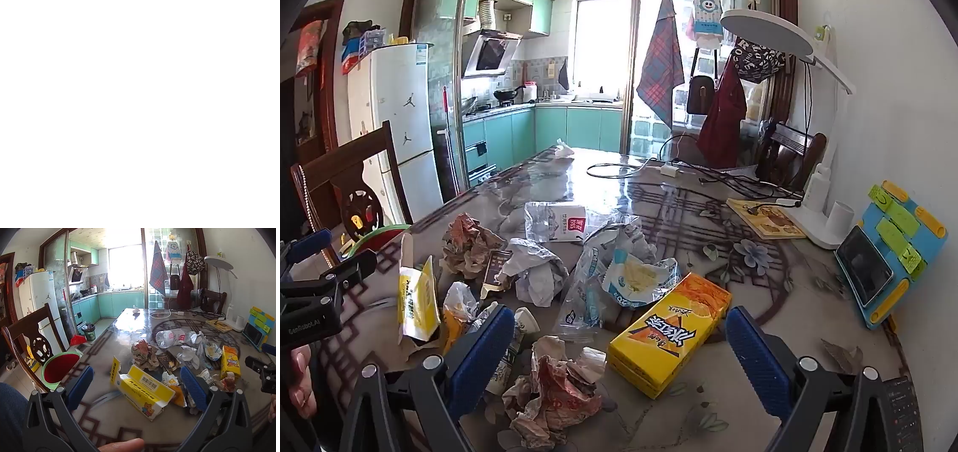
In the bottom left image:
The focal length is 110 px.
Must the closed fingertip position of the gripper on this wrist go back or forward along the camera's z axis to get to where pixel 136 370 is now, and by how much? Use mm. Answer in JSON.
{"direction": "forward", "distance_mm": 99}

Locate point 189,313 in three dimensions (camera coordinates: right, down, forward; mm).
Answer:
(382, -164, 705)

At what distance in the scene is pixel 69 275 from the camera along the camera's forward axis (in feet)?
5.919

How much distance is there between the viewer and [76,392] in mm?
66

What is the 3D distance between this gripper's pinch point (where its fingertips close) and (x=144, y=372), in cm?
9.9

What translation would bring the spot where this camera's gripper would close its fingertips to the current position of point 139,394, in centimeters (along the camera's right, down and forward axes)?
(0.3, 7.2, 4.3)

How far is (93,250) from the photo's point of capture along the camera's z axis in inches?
86.65

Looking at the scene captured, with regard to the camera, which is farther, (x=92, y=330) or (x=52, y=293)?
(x=92, y=330)

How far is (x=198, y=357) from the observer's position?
263 mm

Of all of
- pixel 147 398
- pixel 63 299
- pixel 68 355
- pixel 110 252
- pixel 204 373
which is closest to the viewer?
pixel 147 398

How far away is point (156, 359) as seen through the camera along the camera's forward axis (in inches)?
10.92

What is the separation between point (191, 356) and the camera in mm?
227

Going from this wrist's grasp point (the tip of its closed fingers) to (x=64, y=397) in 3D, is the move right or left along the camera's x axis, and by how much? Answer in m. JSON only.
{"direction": "left", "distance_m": 0.054}

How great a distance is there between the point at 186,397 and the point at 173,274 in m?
1.236

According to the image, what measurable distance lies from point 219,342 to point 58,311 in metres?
2.033

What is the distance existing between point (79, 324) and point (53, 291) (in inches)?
38.41

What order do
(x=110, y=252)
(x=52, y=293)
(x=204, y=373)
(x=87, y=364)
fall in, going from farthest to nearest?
(x=110, y=252)
(x=52, y=293)
(x=87, y=364)
(x=204, y=373)

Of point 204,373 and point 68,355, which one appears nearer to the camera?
point 204,373

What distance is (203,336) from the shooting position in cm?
31.6

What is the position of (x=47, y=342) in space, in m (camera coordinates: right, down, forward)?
(-0.608, 0.046, 0.521)

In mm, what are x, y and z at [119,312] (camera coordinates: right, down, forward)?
(-508, -663, 2877)

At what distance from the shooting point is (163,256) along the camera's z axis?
96.8 centimetres

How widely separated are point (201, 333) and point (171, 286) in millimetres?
973

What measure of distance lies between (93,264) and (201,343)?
11.226 feet

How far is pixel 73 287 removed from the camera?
2267 mm

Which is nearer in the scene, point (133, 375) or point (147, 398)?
point (147, 398)

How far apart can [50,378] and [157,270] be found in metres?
1.353
